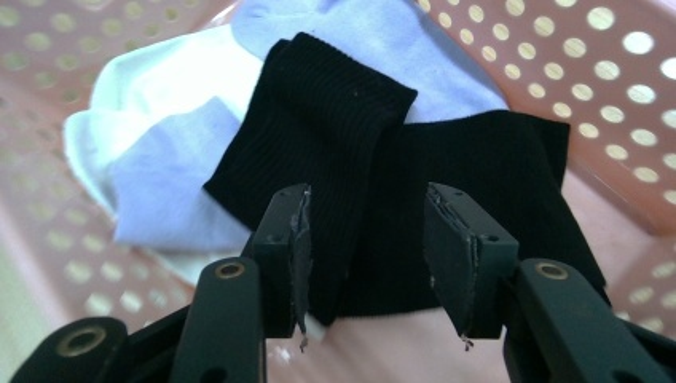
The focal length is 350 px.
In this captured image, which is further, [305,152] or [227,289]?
[305,152]

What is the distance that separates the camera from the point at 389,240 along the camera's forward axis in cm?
15.5

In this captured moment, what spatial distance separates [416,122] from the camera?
0.189m

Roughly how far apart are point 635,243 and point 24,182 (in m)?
0.268

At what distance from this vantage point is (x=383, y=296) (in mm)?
149

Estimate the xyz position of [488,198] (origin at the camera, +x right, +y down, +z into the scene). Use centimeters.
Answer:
(6.5, 0.3, 14.8)

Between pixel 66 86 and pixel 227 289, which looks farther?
pixel 66 86

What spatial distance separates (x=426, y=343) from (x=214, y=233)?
116 millimetres

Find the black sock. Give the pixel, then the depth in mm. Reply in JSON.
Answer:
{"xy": [343, 144], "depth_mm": 161}

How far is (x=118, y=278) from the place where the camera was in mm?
136

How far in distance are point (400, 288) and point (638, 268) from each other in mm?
112

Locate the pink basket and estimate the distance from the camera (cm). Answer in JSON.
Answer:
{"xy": [606, 96], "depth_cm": 14.2}

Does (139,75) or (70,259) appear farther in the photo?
(139,75)

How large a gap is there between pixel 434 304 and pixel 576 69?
4.54 inches

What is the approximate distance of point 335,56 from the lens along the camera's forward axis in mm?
180

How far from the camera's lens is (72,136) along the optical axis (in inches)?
6.77

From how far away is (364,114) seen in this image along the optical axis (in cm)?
16.1

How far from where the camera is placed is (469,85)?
18.7 centimetres

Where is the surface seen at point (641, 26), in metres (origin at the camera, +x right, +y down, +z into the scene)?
(0.103, -0.056, 0.117)
